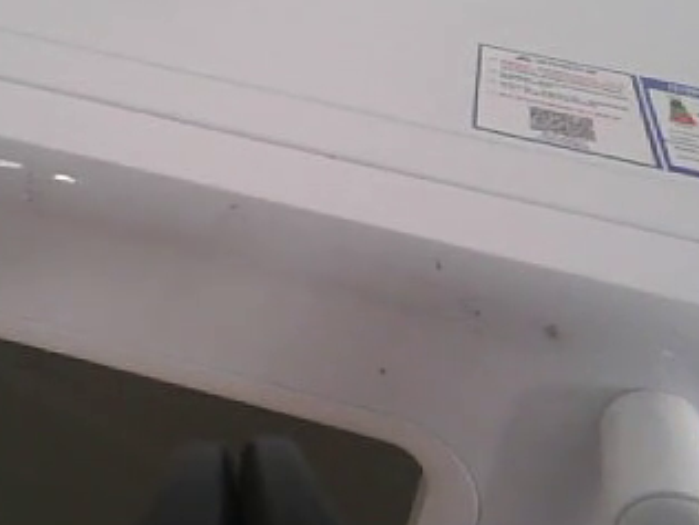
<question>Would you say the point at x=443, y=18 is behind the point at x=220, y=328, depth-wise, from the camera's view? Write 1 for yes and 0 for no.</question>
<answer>1</answer>
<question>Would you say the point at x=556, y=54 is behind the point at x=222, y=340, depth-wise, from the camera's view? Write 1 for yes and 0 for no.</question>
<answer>1</answer>
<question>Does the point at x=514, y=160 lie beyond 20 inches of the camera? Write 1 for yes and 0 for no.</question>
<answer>0</answer>
